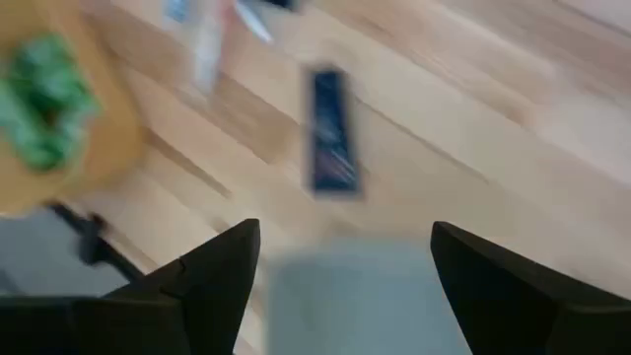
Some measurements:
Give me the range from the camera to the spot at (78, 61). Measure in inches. 11.3 in.
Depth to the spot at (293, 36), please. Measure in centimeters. 27.0 cm.
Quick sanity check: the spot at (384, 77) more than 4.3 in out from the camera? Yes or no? Yes.
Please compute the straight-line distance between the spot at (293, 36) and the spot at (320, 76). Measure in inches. 2.2 in.
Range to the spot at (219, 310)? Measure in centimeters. 7.4 cm.
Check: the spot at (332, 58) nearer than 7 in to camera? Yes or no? No.
